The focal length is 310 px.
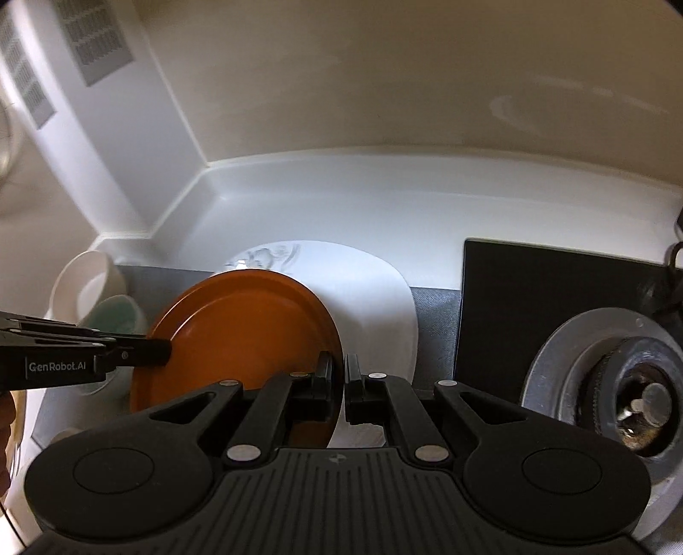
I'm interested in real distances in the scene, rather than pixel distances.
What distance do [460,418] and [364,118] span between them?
1.127 feet

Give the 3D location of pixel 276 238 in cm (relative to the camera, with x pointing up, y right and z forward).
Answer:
(5.7, -7.3, 38.2)

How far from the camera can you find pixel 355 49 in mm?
265

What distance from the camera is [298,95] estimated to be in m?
0.33

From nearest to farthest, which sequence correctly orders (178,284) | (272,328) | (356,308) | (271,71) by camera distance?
(272,328) < (356,308) < (271,71) < (178,284)

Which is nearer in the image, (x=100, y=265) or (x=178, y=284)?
(x=178, y=284)

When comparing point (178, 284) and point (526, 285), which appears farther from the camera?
point (178, 284)

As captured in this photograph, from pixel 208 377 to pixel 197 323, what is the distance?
0.04 meters

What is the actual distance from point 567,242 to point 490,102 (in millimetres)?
165

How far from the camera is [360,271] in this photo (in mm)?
268

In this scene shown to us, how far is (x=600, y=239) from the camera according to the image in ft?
0.87

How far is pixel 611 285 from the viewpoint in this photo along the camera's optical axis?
22.7cm

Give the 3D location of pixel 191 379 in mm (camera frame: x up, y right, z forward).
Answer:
(-61, -95, 188)

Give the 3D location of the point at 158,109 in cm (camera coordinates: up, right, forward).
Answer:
(24.1, -24.5, 34.4)

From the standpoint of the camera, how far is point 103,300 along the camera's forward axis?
328 mm

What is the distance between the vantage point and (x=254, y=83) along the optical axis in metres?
0.32

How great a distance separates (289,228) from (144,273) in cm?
21.1

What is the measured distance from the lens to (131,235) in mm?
387

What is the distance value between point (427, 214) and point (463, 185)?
0.193 feet

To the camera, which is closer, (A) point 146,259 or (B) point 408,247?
(B) point 408,247

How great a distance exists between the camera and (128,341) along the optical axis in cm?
18.1

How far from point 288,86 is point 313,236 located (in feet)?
0.60

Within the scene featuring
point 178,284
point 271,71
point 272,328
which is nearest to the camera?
point 272,328
